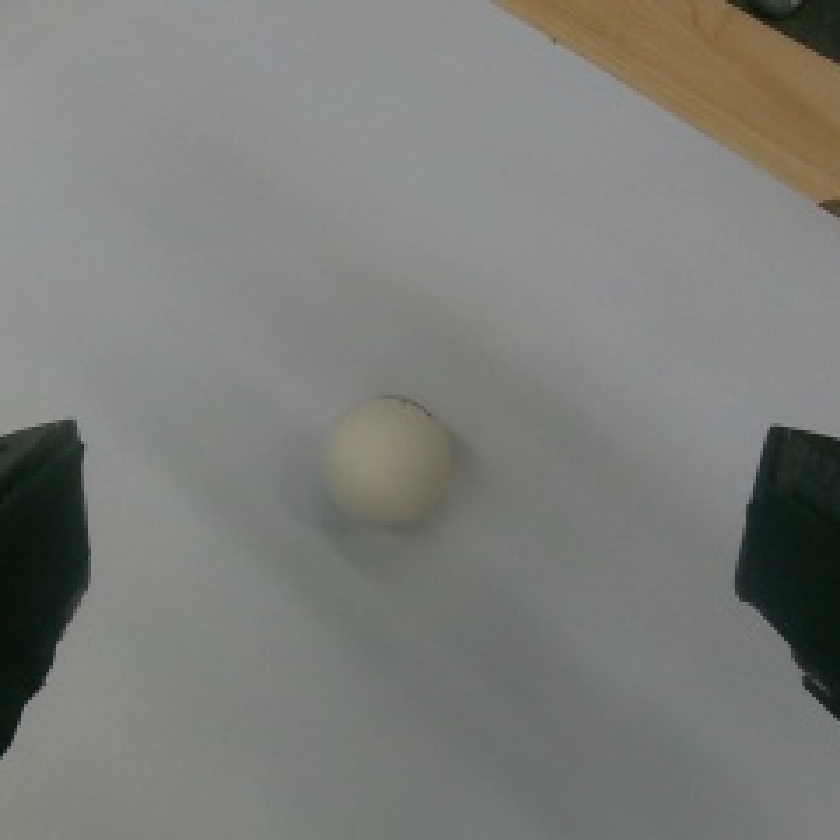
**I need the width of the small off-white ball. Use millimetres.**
37 mm.

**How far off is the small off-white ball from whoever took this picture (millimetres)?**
219 mm.

